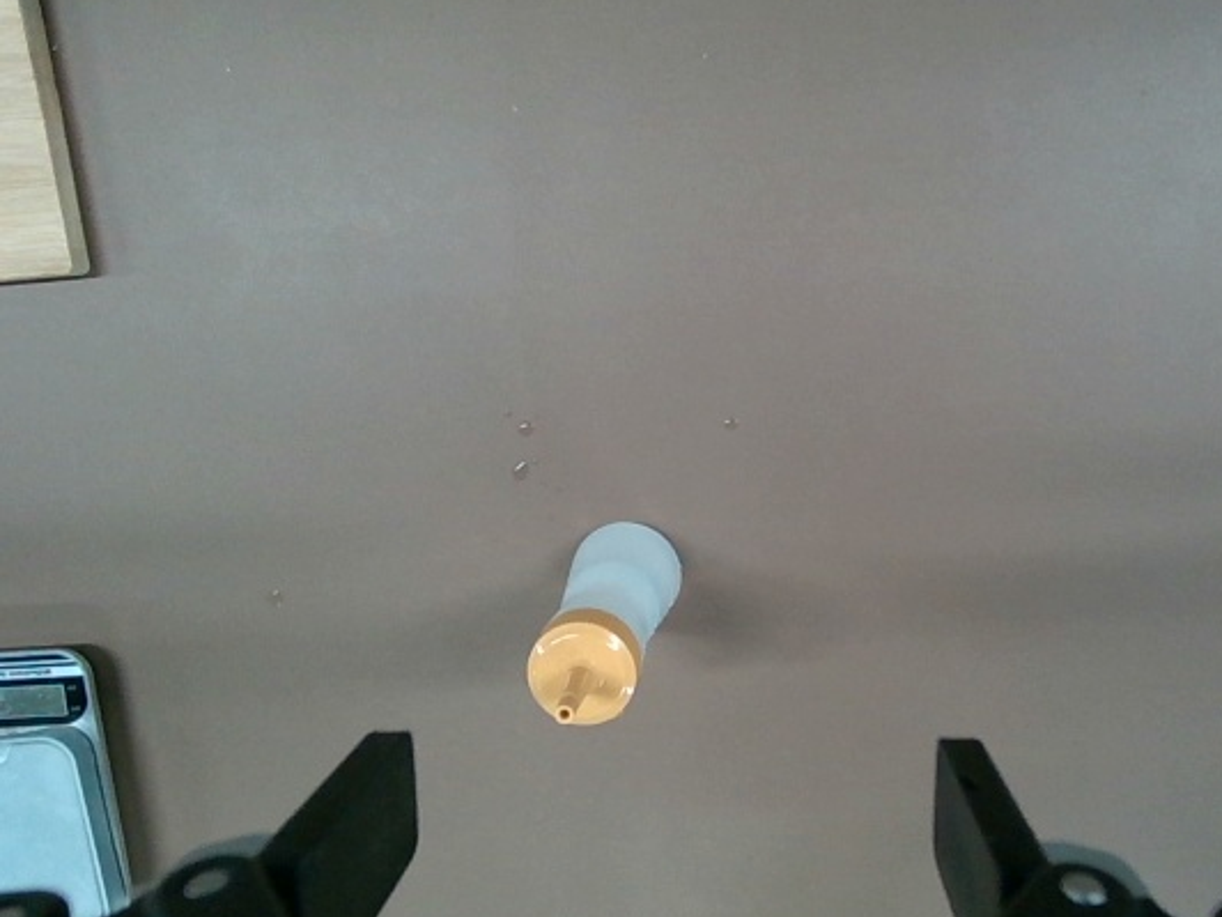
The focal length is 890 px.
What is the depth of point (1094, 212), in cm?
54.0
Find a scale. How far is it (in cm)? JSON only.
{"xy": [58, 798], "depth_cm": 57.8}
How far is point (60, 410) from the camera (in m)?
0.57
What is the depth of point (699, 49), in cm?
52.9
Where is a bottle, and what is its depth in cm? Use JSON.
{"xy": [584, 665], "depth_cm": 42.2}
